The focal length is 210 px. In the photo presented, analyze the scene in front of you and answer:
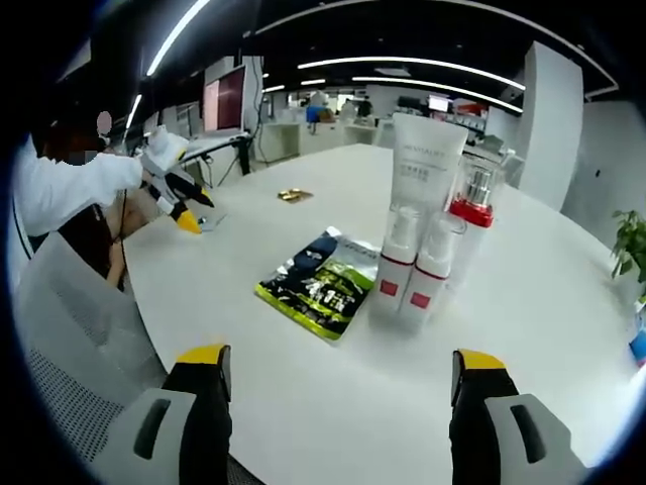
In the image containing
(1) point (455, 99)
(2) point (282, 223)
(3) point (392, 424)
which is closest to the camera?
(3) point (392, 424)

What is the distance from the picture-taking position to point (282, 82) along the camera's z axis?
390.7 cm

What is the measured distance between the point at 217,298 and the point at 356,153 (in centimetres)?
83.6

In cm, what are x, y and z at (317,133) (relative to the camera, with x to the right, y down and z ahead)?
(-25.1, -156.6, 253.4)

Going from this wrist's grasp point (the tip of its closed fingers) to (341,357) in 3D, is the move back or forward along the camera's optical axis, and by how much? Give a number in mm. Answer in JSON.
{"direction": "forward", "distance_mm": 50}

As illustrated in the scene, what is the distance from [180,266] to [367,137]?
2.706 m

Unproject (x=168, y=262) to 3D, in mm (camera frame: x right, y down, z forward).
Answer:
(-279, 18, 272)

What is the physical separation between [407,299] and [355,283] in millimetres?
84

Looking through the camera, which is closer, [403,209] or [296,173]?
[403,209]

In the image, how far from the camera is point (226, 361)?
0.286 feet

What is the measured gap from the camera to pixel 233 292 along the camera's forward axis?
0.234 metres

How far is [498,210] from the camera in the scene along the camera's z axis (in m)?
0.464

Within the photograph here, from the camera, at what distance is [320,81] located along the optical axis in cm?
400.6

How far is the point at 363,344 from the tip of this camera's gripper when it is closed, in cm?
7.1

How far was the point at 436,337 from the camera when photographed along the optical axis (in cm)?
19.0

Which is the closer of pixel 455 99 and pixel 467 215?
pixel 467 215

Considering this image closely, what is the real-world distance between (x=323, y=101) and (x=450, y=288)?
14.034ft

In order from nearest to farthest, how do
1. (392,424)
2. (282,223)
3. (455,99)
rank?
(392,424)
(282,223)
(455,99)

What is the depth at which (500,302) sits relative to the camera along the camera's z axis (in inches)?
8.66

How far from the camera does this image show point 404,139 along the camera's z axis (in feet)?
0.480

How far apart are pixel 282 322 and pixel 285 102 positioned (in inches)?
223.87

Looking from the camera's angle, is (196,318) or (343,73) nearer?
(196,318)

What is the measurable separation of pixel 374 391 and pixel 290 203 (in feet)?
1.236

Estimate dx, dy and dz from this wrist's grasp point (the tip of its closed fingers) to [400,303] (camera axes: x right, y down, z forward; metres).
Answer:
(0.045, -0.009, 0.051)

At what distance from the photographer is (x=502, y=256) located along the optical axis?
11.91 inches

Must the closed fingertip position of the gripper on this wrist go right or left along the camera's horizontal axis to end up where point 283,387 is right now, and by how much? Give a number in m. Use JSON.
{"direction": "left", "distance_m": 0.056}

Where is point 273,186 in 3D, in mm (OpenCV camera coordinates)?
(-163, -167, 516)
